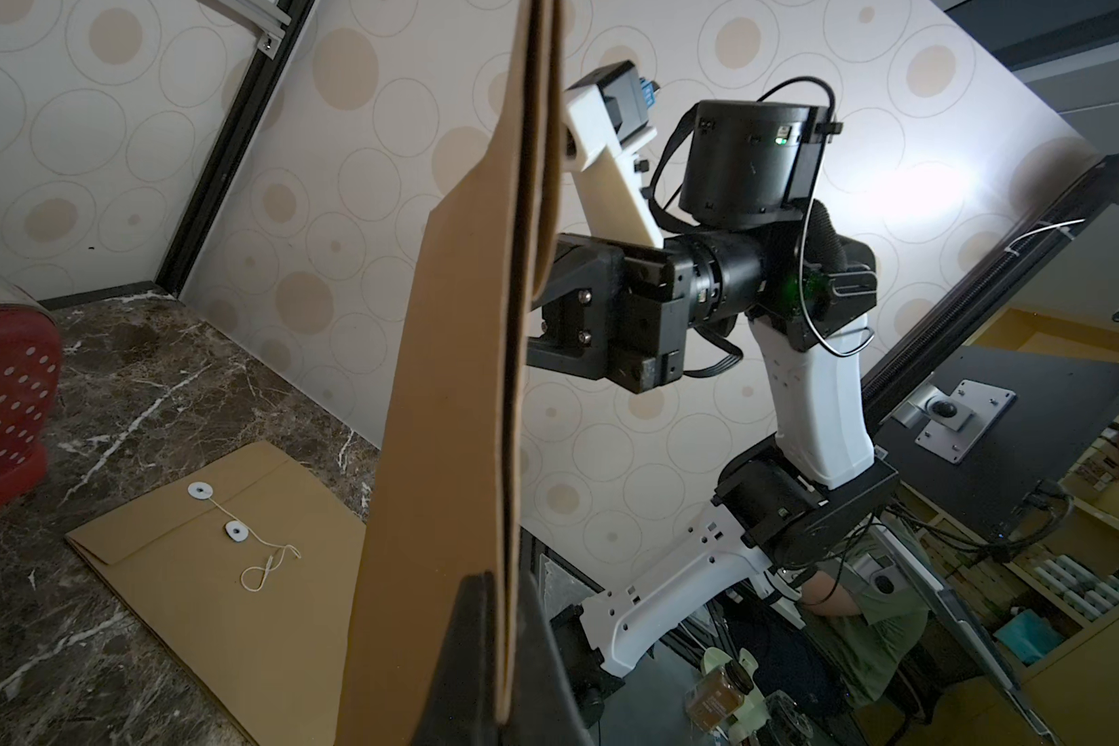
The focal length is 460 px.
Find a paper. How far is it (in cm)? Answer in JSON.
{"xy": [262, 645], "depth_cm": 42.9}
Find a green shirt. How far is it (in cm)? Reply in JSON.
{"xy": [864, 642], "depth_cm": 134.0}
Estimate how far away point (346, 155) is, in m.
0.727
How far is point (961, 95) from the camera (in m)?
0.605
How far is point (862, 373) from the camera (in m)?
0.705
